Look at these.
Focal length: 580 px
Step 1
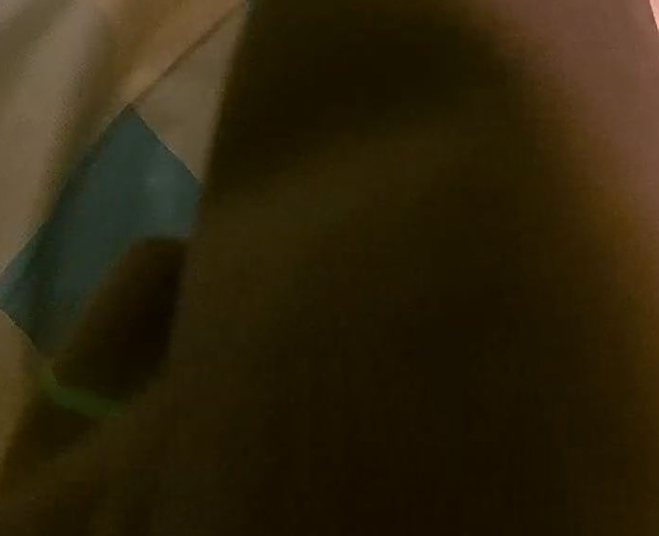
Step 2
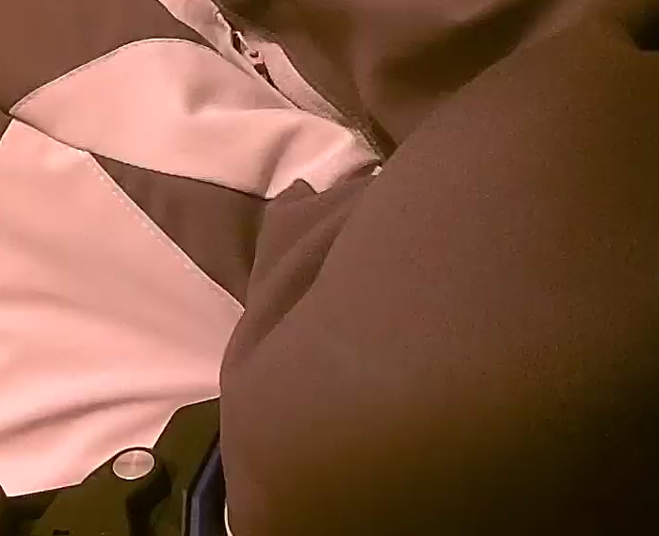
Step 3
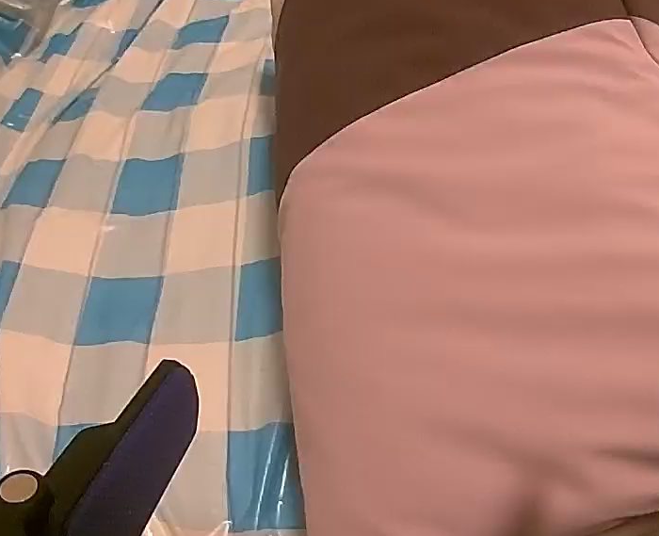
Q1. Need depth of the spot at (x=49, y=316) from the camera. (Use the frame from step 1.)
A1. I'd estimate 11.0 cm.

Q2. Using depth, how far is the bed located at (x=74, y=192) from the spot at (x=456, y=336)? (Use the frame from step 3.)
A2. roughly 35.6 cm

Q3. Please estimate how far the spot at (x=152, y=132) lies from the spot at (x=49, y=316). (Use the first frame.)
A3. Somewhere around 4.7 cm.

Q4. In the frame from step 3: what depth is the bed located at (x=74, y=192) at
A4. Around 43.3 cm.

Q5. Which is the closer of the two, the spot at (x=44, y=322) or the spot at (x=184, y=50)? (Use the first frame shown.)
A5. the spot at (x=44, y=322)

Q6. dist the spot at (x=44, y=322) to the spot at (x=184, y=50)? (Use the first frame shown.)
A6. About 7.2 cm.

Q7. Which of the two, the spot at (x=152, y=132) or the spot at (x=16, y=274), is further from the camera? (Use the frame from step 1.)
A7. The spot at (x=152, y=132) is the more distant one.

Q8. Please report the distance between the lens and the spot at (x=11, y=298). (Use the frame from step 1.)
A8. Somewhere near 10.3 cm.

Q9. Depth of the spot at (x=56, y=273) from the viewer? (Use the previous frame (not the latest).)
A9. 13.3 cm, roughly.

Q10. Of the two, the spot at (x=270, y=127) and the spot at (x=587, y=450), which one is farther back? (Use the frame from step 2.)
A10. The spot at (x=270, y=127).

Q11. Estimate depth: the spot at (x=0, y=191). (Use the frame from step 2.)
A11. Maybe 13.6 cm.

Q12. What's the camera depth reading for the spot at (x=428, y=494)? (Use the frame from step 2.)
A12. Its depth is about 5.7 cm.

